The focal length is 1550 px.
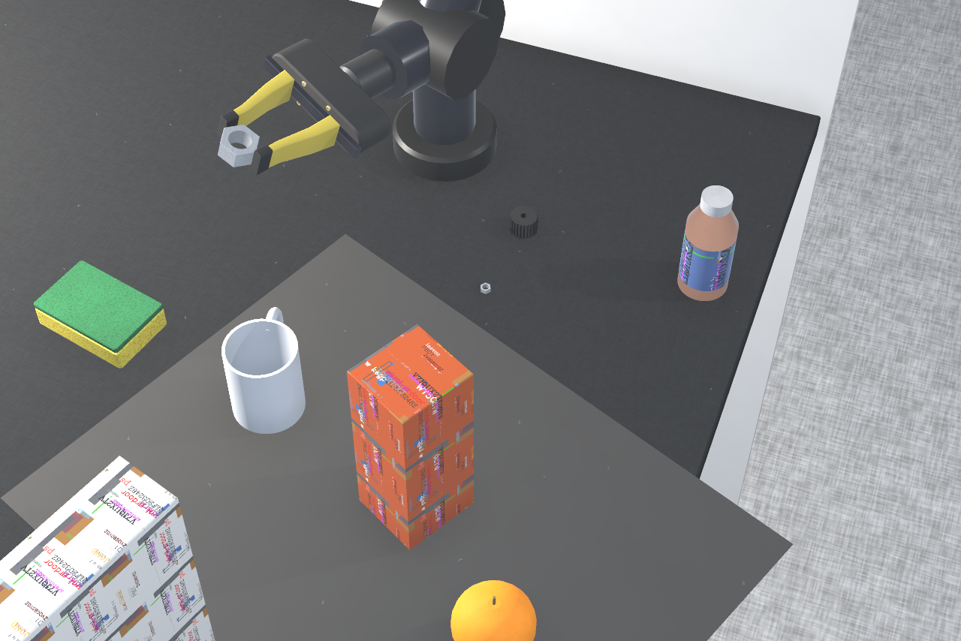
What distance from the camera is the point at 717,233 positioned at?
1481 mm

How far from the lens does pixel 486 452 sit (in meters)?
1.429

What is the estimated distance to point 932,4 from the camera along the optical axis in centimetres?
322.1

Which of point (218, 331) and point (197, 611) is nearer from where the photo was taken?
point (197, 611)

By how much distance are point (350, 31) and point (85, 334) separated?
1.755 ft

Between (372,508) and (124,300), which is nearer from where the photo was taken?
(372,508)

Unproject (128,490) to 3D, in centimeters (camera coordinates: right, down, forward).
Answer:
(-23.7, 11.5, 104.6)

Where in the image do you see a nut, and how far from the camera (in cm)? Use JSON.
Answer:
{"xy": [241, 137], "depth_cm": 138.3}

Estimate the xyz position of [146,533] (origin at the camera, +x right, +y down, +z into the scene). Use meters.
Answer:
(-0.222, 0.142, 1.033)

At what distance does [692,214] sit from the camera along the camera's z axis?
149.6cm

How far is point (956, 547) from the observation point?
2.380 meters

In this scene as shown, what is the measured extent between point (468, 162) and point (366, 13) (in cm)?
30.5

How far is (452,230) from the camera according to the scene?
161.1 centimetres

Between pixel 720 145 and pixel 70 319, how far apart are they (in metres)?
0.712

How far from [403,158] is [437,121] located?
6.3 centimetres

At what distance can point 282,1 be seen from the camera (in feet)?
6.067

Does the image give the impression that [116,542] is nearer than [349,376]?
Yes

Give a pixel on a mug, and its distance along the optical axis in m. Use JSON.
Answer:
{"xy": [261, 356], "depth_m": 1.457}

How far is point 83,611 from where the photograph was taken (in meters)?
1.016
